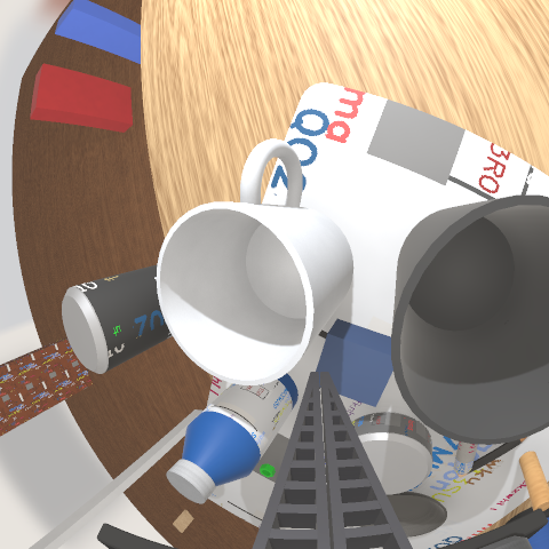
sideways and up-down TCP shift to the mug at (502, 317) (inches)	5 right / 0 up
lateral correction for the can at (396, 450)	right
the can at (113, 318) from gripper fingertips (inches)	4
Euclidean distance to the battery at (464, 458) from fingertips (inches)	7
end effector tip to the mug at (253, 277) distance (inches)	5
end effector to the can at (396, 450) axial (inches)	1
